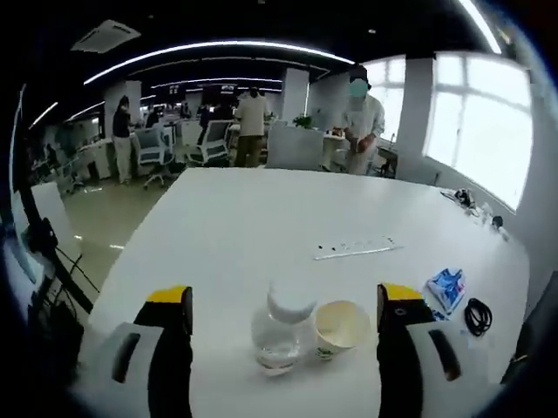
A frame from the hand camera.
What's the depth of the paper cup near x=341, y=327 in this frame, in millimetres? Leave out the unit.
210
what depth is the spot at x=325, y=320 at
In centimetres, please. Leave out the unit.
20.3
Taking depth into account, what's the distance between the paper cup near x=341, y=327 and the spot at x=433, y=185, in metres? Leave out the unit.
2.795
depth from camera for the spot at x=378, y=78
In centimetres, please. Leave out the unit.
284.9
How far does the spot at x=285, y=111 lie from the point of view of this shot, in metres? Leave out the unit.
5.245
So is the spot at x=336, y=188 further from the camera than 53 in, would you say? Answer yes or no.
No
